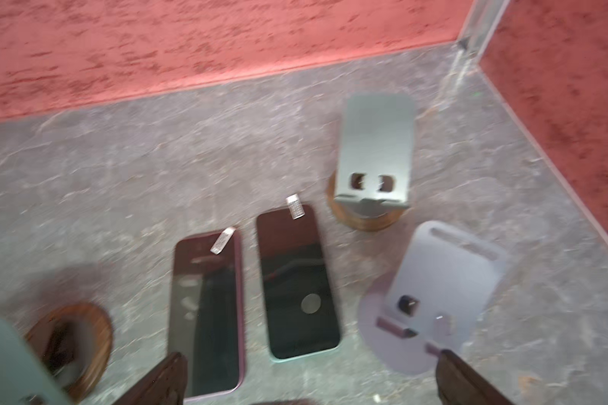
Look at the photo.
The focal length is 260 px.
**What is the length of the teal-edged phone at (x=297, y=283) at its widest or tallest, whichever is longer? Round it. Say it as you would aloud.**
fifteen centimetres

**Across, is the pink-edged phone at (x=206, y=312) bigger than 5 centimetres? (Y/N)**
Y

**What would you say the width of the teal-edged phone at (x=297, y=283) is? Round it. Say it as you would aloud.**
seven centimetres

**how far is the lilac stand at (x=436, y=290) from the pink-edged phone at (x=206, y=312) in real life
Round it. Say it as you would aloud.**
twenty-one centimetres

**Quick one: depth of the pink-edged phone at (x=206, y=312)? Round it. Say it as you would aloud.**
twenty-six centimetres

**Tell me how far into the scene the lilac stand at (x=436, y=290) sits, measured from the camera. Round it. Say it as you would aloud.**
eighteen centimetres

